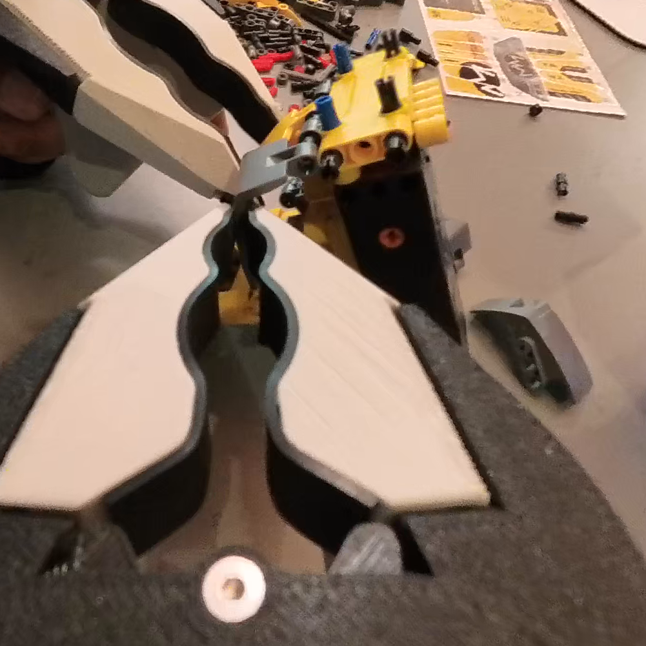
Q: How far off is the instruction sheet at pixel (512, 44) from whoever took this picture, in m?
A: It's roughly 0.401 metres from the lens.
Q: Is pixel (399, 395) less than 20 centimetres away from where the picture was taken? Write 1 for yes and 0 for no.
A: 1
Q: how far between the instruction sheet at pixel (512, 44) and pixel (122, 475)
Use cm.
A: Close to 44.2 centimetres.
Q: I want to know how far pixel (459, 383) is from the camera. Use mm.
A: That's 87 millimetres.
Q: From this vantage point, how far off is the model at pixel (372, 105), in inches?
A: 5.4 inches, roughly.
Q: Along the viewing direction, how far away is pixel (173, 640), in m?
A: About 0.051 metres from the camera.
